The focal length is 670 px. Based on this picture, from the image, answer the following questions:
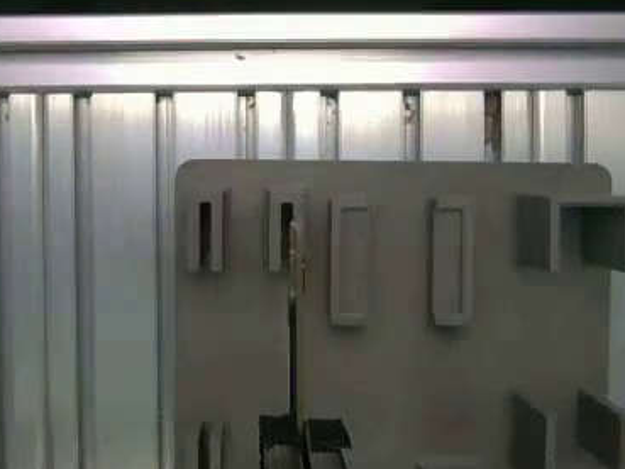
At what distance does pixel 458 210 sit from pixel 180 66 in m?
0.148

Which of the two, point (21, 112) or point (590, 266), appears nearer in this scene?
point (21, 112)

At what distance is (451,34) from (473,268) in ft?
0.368

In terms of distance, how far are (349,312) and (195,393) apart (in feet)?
0.273

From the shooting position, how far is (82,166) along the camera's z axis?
31.9 cm

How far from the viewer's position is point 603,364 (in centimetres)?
33.6

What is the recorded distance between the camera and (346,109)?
0.323 metres

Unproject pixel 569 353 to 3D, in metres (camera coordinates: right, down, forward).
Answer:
(0.122, 0.056, 0.334)

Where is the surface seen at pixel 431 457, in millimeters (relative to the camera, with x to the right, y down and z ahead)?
(56, 106, 332)

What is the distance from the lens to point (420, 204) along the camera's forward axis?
0.322 m

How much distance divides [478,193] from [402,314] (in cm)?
6.7

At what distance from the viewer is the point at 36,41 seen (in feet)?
1.008

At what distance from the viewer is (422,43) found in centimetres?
32.3

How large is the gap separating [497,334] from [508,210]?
0.059m

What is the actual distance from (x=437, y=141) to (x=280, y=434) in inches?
7.98

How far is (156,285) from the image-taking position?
1.060 feet

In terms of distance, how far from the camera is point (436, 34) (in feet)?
1.058

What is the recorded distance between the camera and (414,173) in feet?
1.053

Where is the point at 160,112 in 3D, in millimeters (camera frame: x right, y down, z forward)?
(-74, -60, 320)
